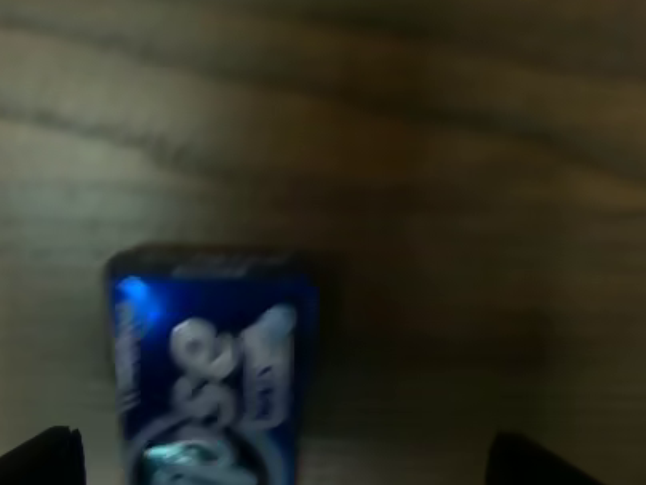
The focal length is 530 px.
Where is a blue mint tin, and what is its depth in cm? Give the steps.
Location: (215, 306)
Edges: (117, 400), (301, 400)
Apparent span = 301 - 117 = 184 px
True span ~ 3.4 cm
Depth = focal length * true span / apparent span = 530 * 3.4 / 184 = 9.8 cm
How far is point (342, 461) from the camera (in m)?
0.13
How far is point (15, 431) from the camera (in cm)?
12.0
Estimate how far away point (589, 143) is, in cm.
11.1
